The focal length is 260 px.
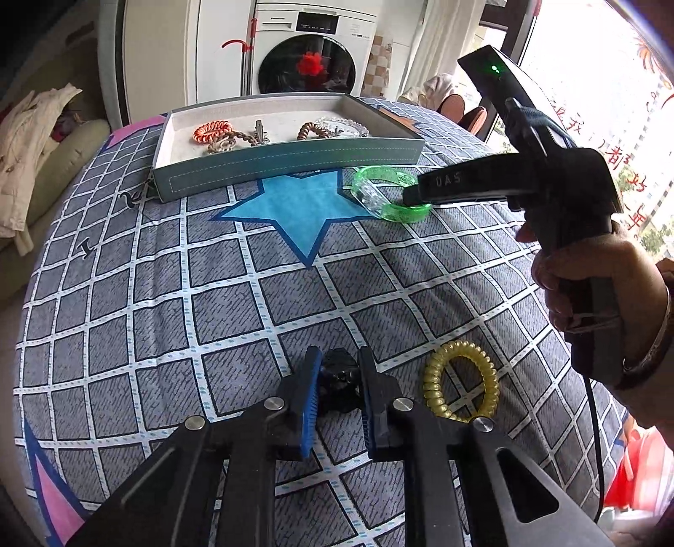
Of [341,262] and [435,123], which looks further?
[435,123]

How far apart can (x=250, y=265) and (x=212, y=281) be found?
0.088 feet

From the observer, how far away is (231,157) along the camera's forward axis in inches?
7.19

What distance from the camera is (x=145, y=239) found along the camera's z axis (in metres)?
0.156

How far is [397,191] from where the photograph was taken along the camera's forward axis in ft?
0.785

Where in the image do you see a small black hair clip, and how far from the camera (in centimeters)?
(339, 372), 10.6 centimeters

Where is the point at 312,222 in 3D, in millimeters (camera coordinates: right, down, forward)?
(-21, -49, 191)

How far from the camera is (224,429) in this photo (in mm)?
67

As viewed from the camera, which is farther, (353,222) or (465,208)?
(465,208)

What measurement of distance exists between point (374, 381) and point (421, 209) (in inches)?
6.59

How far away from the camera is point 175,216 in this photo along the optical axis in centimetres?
17.4

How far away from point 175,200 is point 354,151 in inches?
7.02

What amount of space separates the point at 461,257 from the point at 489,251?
4.4 cm

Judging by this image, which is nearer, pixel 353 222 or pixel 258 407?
pixel 258 407

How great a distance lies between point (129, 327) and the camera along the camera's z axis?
117mm

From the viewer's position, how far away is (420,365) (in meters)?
0.138

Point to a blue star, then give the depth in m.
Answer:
(301,210), 0.198 m

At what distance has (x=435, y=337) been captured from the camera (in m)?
0.151

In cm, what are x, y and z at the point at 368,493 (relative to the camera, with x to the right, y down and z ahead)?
(1.4, 9.6, 9.3)

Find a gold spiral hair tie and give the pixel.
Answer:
(461, 386)
